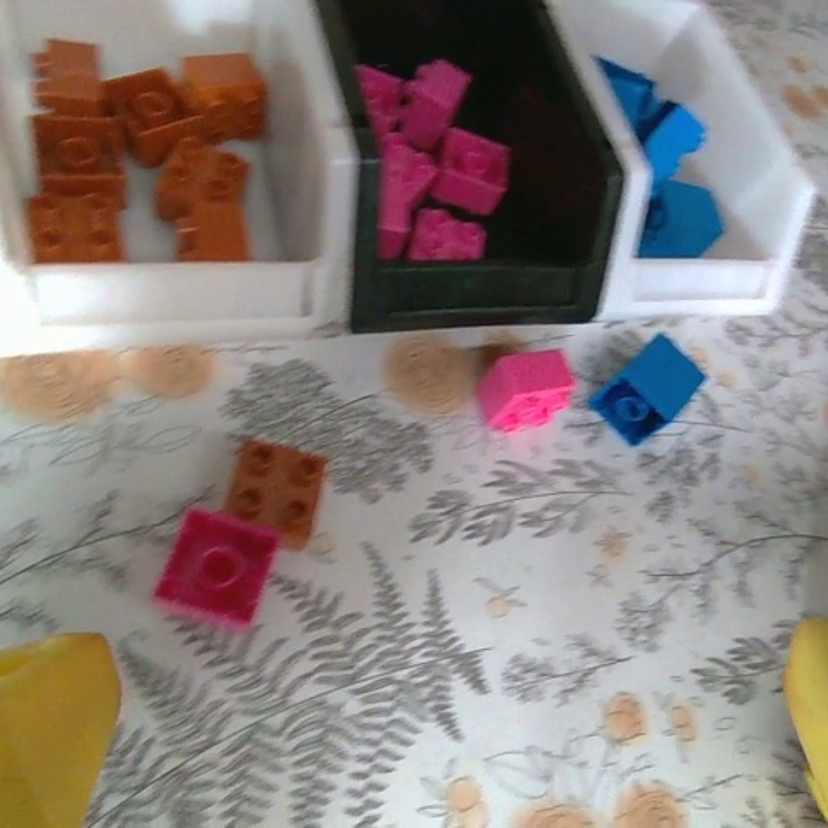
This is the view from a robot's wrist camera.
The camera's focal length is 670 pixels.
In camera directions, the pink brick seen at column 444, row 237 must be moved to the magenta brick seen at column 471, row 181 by 1.4 centimeters right, 3.2 centimeters up and 1.8 centimeters forward.
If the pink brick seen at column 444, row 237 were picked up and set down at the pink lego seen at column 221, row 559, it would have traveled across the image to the left.
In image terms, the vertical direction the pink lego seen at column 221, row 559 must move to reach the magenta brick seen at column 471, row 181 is up.
